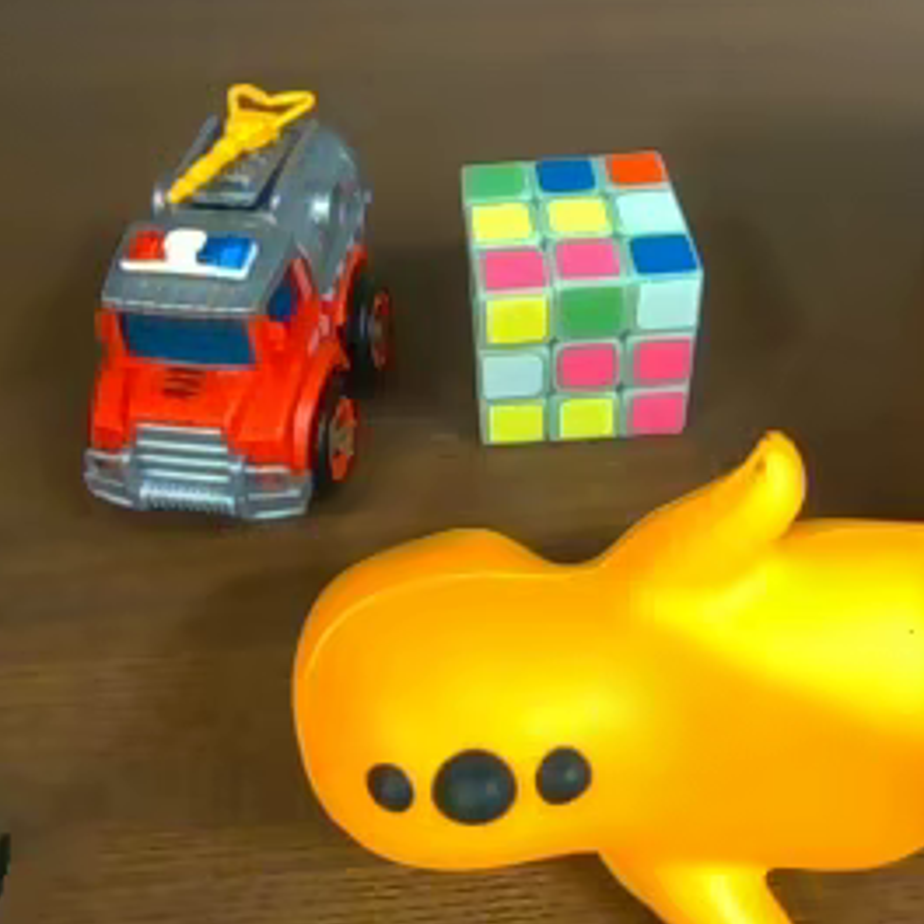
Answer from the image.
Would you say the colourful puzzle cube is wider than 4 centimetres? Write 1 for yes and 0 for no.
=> 1
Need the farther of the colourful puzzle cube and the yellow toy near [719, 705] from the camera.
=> the colourful puzzle cube
